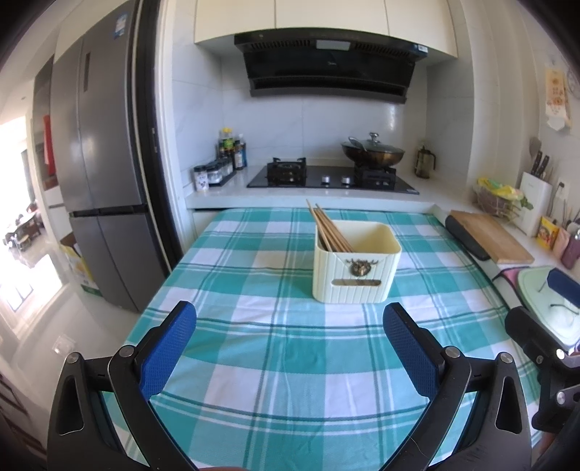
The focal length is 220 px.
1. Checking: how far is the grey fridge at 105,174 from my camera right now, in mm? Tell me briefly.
Estimated at 754 millimetres.
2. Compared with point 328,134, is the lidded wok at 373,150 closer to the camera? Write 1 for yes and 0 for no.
1
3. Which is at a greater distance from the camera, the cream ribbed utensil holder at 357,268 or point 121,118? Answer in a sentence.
It's point 121,118.
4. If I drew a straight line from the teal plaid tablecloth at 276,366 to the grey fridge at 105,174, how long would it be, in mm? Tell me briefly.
Close to 1068 millimetres.
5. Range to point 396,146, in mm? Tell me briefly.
Estimated at 1177 millimetres.
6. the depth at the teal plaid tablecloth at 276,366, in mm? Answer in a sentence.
The teal plaid tablecloth at 276,366 sits about 314 millimetres away.
